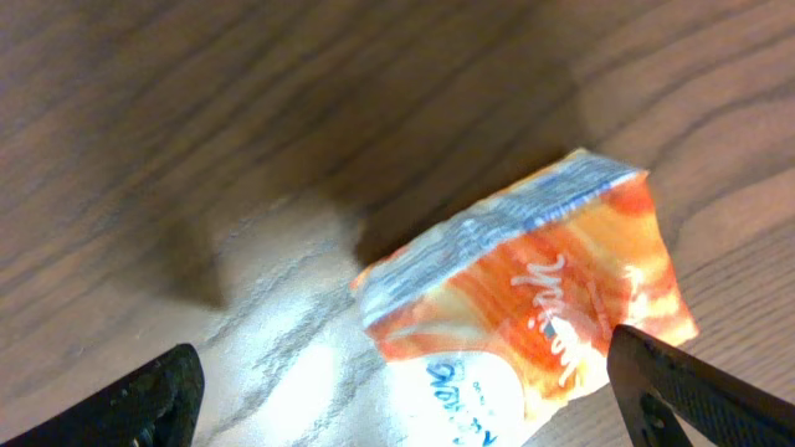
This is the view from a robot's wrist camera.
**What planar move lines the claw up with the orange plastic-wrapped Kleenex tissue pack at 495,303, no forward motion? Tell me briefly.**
Adjust 2.2 cm to the right and 1.9 cm up.

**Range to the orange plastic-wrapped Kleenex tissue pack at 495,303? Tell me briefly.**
Depth: 8.7 cm.

